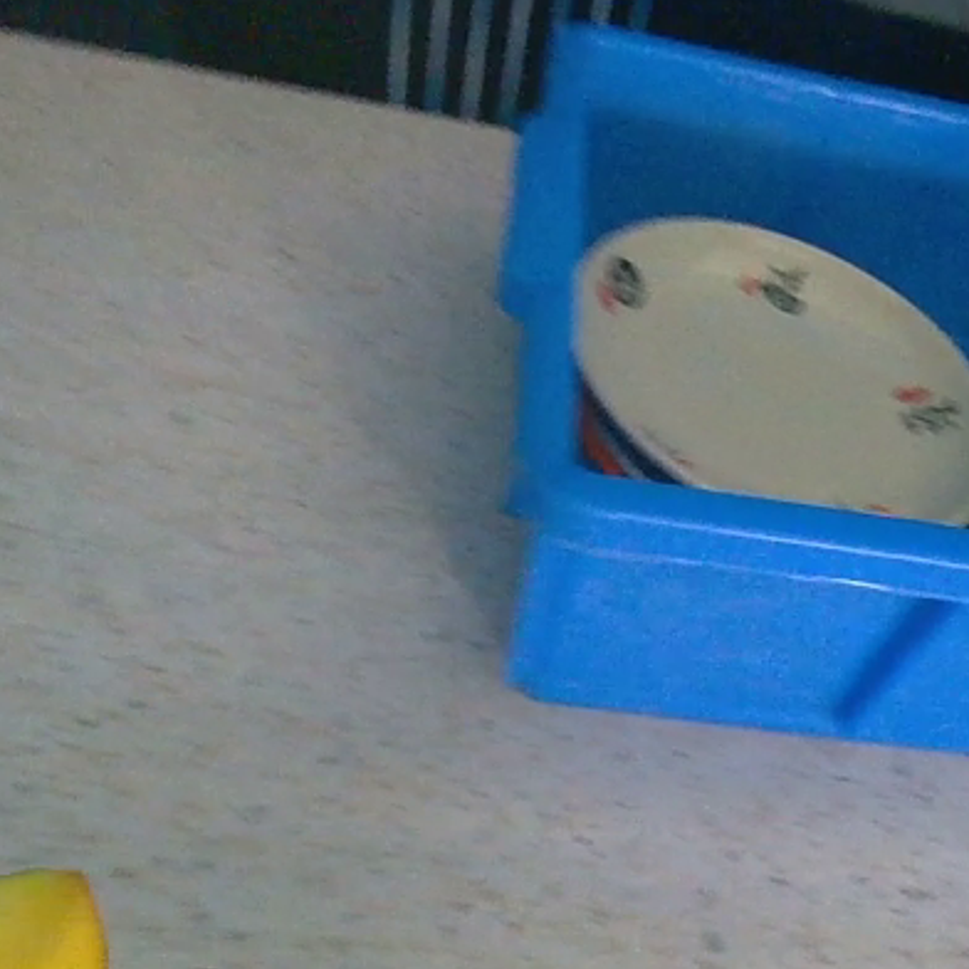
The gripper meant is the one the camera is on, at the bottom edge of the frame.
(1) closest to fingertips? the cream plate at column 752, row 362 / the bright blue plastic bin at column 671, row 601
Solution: bright blue plastic bin
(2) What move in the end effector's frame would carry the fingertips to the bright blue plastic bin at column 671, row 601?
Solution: right: 2.2 cm, down: 3.5 cm, forward: 13.3 cm
